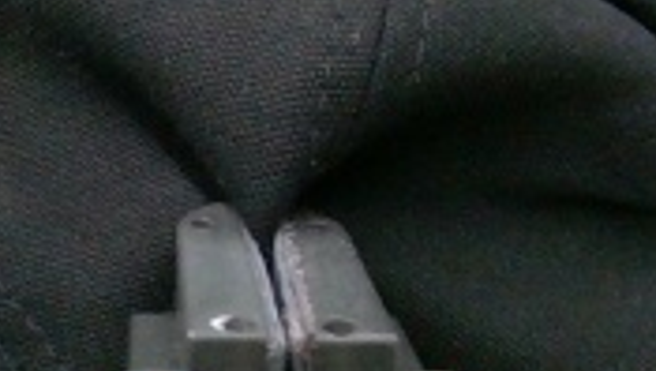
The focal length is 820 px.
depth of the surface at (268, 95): 0.094 m
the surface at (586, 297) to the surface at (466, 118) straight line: 0.027 m
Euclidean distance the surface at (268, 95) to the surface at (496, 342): 0.041 m
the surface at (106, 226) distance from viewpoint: 0.096 m
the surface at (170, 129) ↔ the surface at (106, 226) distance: 0.014 m
